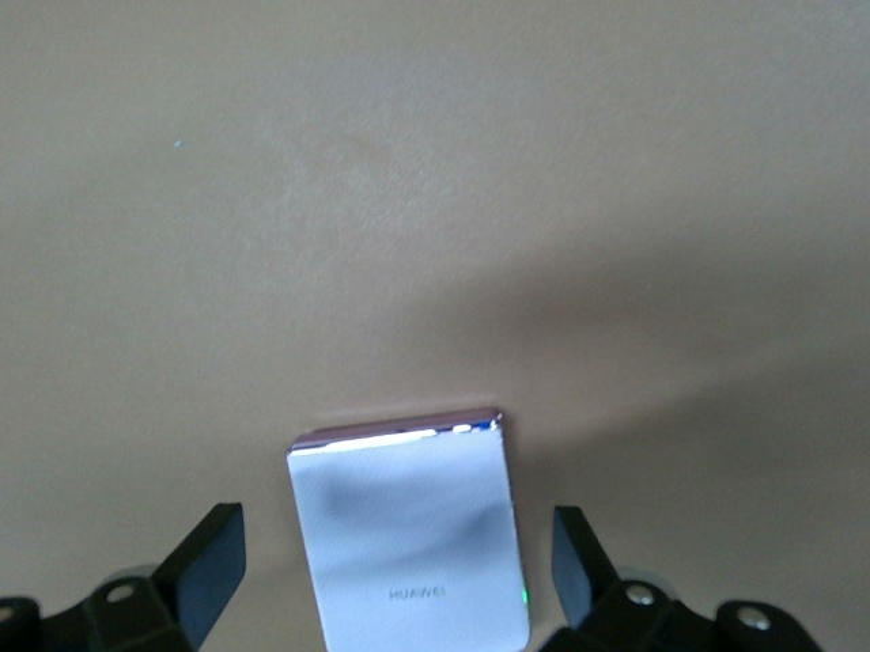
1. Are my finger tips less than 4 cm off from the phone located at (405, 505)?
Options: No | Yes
Yes
